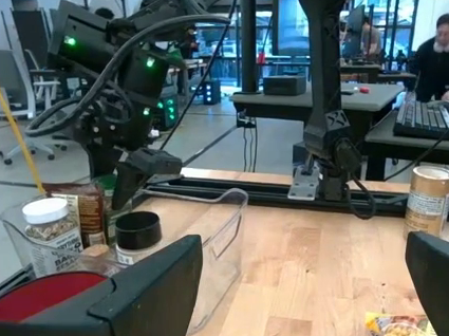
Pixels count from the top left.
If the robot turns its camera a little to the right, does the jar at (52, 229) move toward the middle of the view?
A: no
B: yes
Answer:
A
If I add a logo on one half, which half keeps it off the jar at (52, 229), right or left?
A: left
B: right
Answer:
B
